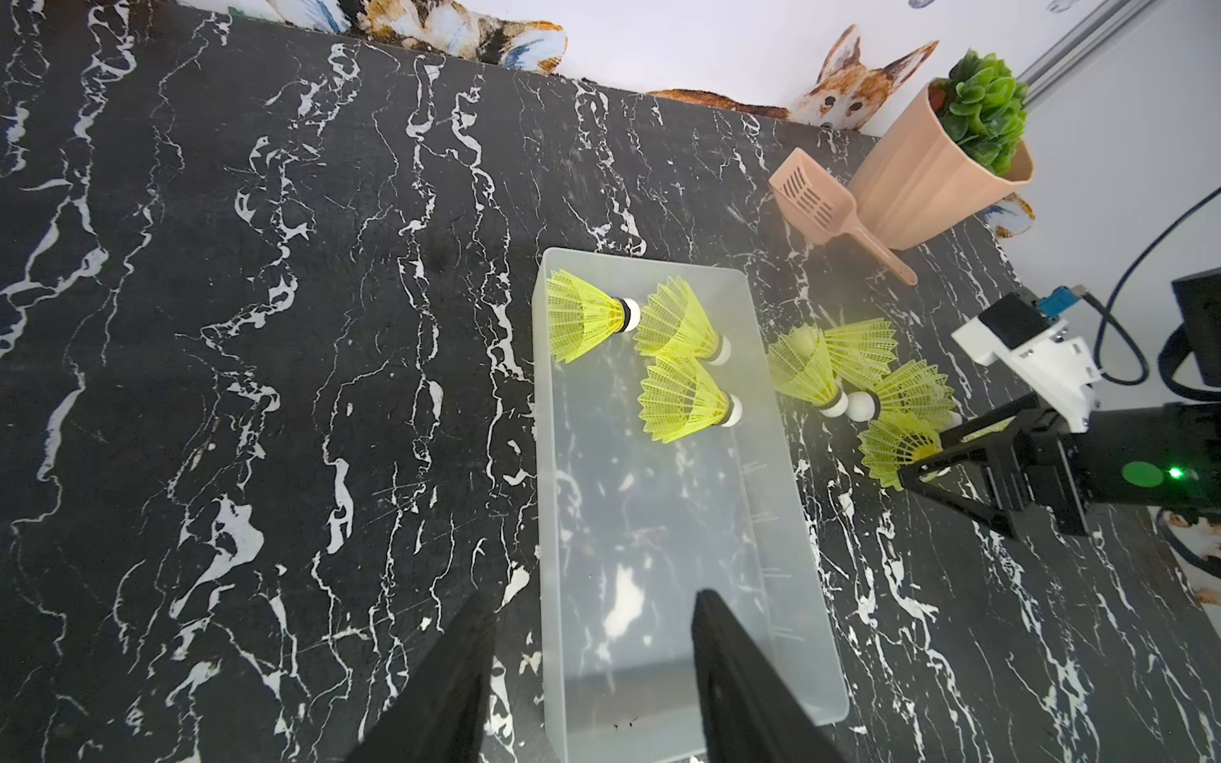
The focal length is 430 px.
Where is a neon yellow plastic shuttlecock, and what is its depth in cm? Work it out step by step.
Location: (684, 404)
Edges: (676, 356), (696, 431)
Span in the image = sqrt((696 - 676)**2 + (431 - 356)**2) = 78 px
Actual span ~ 5.4 cm
Depth = focal length * actual span / span in the image = 430 * 5.4 / 78 = 29.8 cm
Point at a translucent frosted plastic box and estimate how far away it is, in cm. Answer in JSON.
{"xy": [680, 517], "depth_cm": 31.6}
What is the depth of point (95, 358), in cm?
25.1
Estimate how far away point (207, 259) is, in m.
0.290
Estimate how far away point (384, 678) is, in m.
0.236
